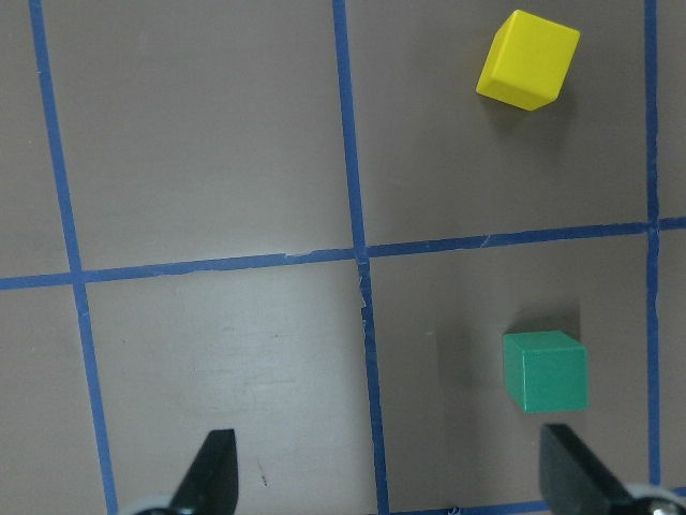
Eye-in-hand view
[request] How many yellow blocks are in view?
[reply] Just one
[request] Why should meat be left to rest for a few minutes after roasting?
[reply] Resting lets the juices settle back into the meat so that it stays moist when cut.
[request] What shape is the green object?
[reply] The green object is shaped like a cube.
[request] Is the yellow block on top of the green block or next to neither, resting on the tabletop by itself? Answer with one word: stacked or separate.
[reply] Separate
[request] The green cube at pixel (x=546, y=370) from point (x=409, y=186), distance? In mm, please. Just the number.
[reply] 176
